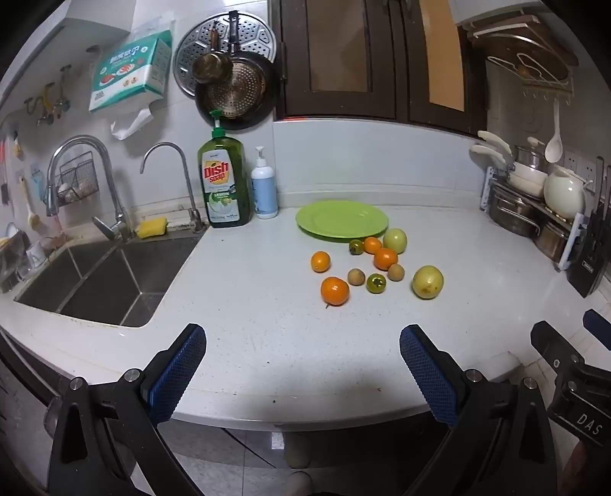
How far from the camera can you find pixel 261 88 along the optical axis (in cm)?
45.6

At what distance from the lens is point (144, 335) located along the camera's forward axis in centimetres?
27.7

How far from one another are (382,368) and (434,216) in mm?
530

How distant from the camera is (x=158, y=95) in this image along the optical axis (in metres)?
0.423

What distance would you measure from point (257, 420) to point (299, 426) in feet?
0.139

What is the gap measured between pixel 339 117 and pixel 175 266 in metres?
0.659

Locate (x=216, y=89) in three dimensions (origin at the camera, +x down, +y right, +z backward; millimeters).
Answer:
(-426, -217, -447)

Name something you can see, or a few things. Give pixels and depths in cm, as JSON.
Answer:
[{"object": "counter", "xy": [267, 343], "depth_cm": 27.6}, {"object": "sink", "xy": [103, 275], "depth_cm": 49.8}, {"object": "green plate", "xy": [342, 219], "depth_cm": 57.1}]

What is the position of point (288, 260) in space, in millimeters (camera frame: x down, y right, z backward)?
(2, -26, -436)

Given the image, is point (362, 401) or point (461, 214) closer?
point (362, 401)

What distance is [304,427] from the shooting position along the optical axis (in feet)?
0.634

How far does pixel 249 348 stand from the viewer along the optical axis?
269 mm

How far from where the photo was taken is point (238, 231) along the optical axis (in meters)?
0.556

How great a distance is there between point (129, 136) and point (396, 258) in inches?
32.14

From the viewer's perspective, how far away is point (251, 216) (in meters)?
0.630

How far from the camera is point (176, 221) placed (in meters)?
0.642

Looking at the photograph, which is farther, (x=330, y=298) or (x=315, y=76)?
(x=315, y=76)

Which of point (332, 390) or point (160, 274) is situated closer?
point (332, 390)
